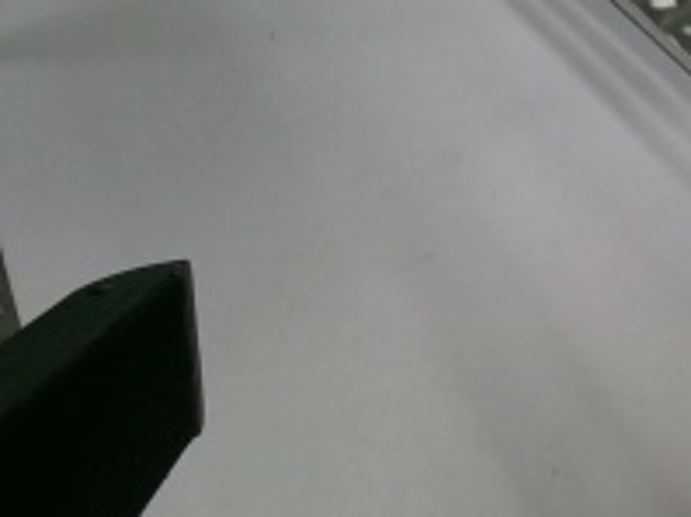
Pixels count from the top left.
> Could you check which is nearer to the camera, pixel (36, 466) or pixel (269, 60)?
pixel (36, 466)
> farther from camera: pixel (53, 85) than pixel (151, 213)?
yes
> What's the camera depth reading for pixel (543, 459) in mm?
about 210 millimeters
